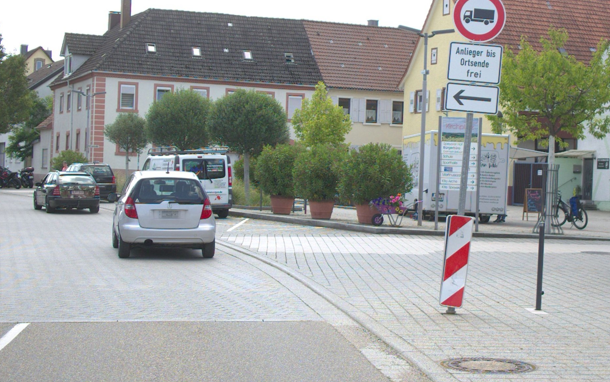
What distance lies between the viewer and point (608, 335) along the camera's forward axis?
11.0 meters

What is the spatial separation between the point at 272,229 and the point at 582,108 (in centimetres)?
854

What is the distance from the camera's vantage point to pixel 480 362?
9.19m

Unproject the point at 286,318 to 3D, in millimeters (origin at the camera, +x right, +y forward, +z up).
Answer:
(-204, 12396, -1383)

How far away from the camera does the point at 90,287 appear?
15446 millimetres

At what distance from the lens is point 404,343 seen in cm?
1022

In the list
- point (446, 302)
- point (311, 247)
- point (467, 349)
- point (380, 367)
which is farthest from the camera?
point (311, 247)

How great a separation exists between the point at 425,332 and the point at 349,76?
63.8 meters

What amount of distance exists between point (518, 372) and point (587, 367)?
66 centimetres

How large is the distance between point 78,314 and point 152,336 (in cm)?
205

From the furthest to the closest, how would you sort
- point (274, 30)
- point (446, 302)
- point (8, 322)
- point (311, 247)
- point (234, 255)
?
point (274, 30) → point (311, 247) → point (234, 255) → point (446, 302) → point (8, 322)

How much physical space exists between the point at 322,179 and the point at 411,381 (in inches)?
927

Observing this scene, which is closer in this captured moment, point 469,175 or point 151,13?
point 469,175

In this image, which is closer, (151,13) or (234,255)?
(234,255)

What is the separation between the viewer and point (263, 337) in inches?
417

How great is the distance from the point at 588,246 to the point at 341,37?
52769 millimetres

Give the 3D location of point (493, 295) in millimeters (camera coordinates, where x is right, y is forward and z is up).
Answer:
(2486, 14880, -1371)

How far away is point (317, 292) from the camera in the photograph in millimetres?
15021

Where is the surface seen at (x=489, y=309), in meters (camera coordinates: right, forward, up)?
(2.14, 13.06, -1.37)

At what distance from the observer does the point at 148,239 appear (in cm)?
1980

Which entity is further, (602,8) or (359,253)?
(602,8)

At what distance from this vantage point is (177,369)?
8700 millimetres

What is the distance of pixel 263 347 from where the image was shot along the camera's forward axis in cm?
992
